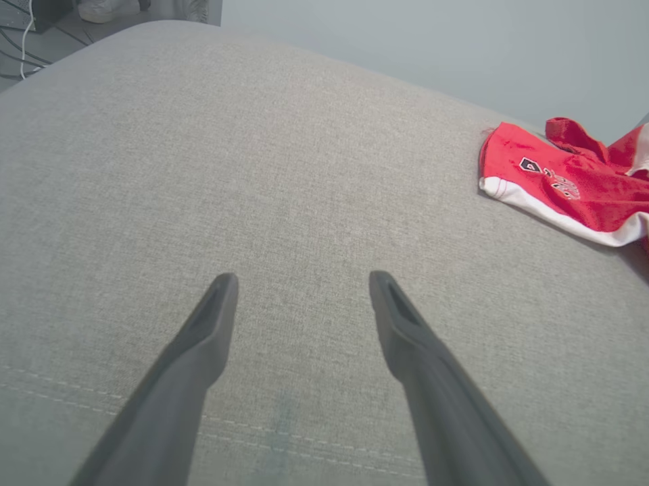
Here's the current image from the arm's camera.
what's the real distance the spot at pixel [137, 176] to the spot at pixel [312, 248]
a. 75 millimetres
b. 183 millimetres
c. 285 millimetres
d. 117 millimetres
d. 117 millimetres
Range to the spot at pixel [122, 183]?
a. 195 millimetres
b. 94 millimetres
a. 195 millimetres
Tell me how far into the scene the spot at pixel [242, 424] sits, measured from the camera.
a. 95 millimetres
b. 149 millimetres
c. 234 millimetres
b. 149 millimetres
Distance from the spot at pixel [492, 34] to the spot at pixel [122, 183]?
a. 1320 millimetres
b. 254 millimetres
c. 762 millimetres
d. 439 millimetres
c. 762 millimetres
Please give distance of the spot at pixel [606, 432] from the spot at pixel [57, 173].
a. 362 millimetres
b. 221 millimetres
a. 362 millimetres
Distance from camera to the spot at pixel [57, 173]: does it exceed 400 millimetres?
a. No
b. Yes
a. No
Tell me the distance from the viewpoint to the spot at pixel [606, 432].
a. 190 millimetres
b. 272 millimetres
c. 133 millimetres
a. 190 millimetres
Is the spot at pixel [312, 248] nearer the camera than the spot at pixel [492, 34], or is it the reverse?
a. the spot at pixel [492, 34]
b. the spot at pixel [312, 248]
b. the spot at pixel [312, 248]
